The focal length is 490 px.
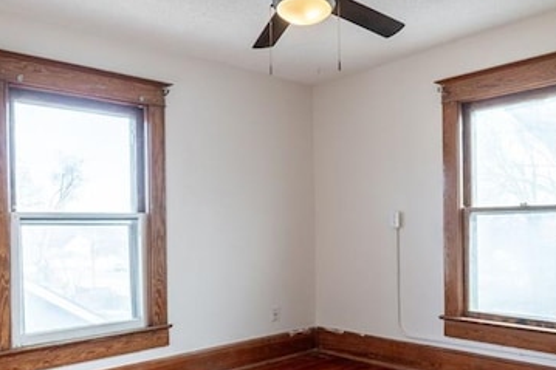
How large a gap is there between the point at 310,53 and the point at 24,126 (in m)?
2.13

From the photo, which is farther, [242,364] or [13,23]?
[242,364]

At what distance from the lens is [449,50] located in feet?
12.7

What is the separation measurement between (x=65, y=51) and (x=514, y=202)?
3.30 metres

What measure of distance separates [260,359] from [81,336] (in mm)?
1565

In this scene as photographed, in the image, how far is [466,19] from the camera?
11.2 feet

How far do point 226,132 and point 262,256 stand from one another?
45.0 inches

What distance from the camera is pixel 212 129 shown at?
422 centimetres

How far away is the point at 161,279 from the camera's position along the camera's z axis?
3.78 m

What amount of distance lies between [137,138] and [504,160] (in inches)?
108

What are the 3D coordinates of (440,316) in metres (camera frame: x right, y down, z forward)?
(1.29, 1.05, 3.76)

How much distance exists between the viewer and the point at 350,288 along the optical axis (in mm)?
4501

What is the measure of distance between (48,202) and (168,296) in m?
1.09

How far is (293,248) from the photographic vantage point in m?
4.70

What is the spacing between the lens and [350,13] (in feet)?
8.69

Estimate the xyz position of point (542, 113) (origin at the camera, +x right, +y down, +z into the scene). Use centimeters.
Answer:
(185, -49, 339)

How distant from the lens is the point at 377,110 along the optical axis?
4375 millimetres

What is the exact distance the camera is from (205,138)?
417 cm

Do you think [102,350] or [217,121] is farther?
[217,121]

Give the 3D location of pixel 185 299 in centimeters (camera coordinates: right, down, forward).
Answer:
(-73, 92, 391)

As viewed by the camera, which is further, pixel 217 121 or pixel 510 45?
pixel 217 121
